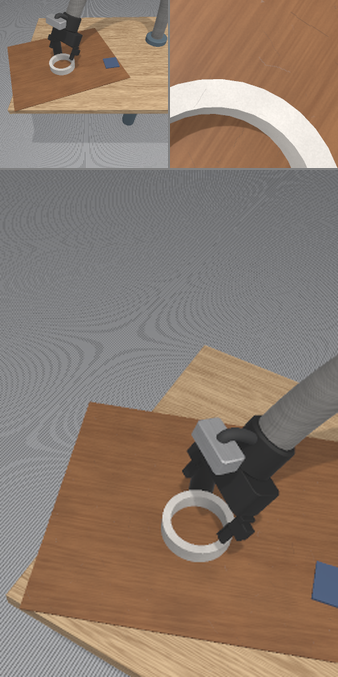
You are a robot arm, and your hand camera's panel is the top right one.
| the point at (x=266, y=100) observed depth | 17.1 centimetres |
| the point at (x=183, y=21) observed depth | 19.5 centimetres |
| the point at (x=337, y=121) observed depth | 20.0 centimetres |
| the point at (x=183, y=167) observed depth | 18.4 centimetres |
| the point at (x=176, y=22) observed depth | 19.5 centimetres |
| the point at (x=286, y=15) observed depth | 20.4 centimetres |
